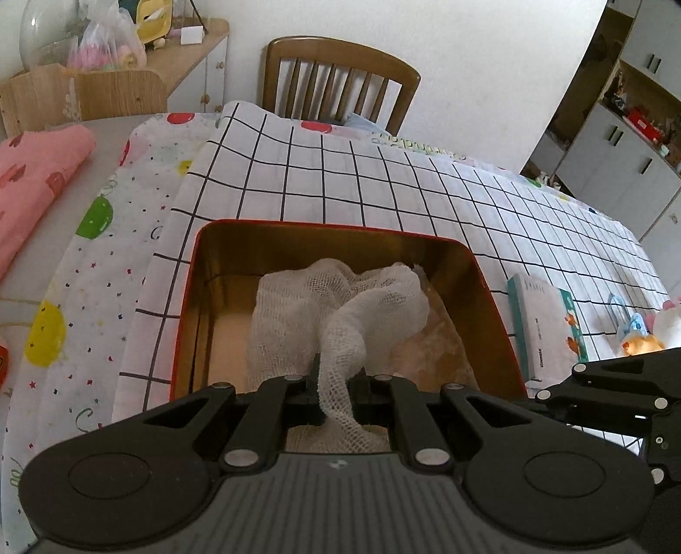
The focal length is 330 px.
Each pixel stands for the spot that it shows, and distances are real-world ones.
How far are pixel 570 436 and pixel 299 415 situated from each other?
7.5 cm

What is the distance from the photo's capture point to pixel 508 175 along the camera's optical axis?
468 millimetres

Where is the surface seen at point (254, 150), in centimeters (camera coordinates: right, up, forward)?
(-9.2, 13.6, 32.4)

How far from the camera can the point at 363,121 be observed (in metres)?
0.889

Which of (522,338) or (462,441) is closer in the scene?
(462,441)

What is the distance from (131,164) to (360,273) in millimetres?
269

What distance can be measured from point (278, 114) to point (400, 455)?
1071 mm

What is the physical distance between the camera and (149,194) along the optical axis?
10.36 inches

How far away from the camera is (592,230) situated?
458 millimetres

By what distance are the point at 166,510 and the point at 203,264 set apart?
0.159m

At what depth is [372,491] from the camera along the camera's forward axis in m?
0.050

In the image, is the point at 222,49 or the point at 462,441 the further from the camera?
the point at 222,49

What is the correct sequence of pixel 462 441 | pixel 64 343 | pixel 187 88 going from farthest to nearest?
pixel 187 88 → pixel 64 343 → pixel 462 441

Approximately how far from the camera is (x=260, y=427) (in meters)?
0.069

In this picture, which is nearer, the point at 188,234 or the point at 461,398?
the point at 461,398

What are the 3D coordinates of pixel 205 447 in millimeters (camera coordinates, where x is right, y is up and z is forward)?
(-31, -40, 64)

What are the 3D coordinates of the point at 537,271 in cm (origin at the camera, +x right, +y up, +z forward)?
(22.7, 0.7, 32.7)

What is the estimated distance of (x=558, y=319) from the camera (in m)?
0.255

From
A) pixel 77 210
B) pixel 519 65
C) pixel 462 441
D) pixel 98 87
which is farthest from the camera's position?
pixel 519 65

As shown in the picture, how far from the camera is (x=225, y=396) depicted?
8.3 cm

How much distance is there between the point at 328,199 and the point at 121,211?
19.9 cm

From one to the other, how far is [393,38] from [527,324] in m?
0.968

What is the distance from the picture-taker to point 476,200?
382 millimetres
